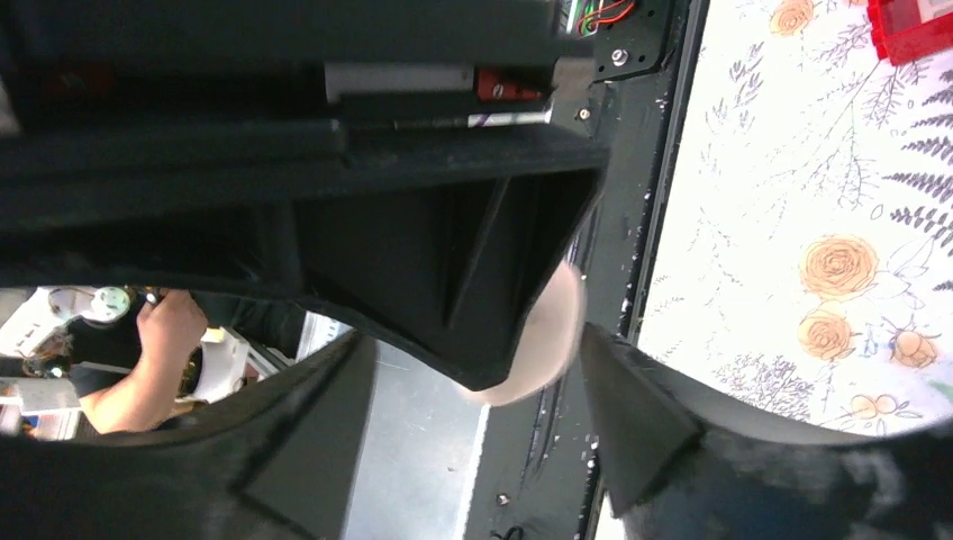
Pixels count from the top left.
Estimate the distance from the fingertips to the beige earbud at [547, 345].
22 millimeters
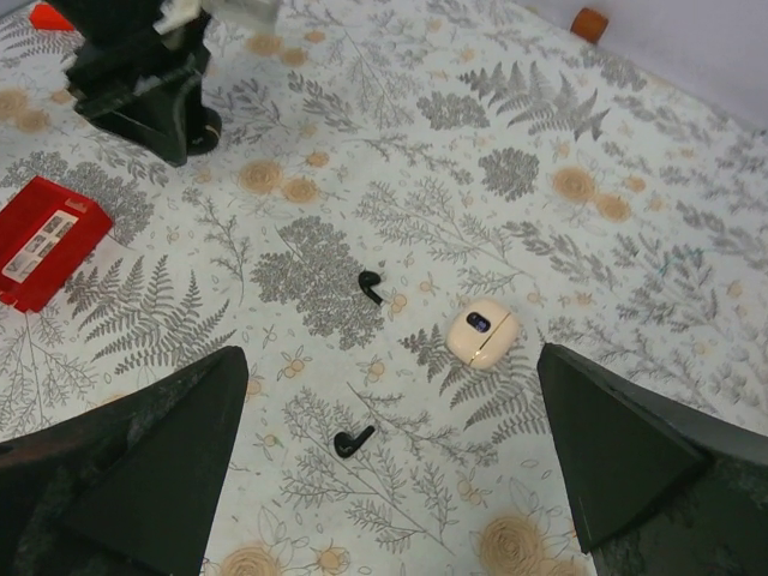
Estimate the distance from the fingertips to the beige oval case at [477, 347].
240 millimeters
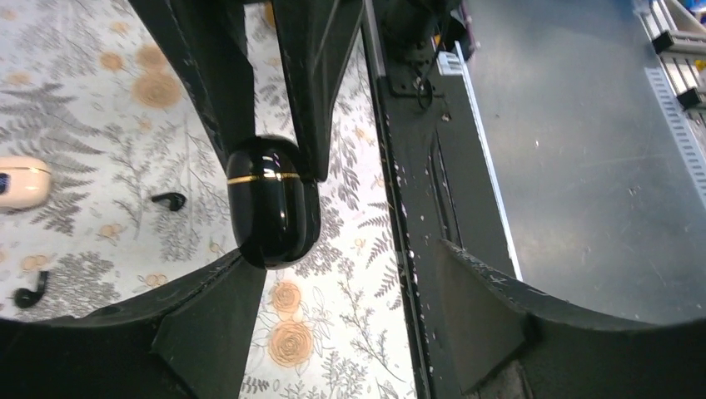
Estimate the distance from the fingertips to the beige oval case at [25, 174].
313 millimeters
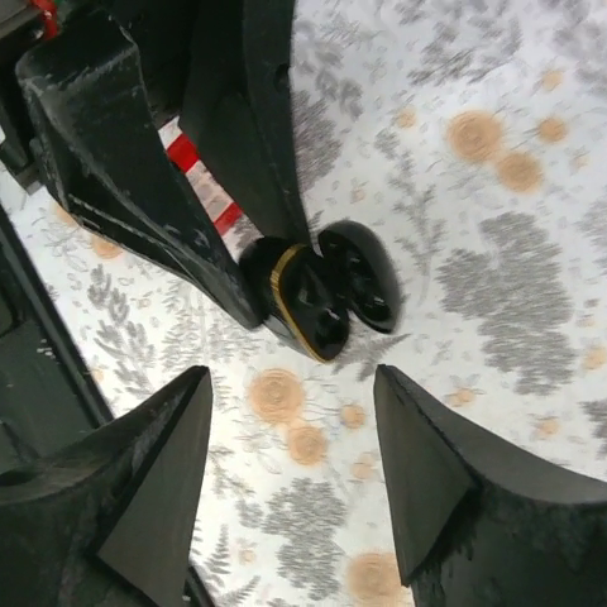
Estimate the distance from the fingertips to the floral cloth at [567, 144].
342 millimeters
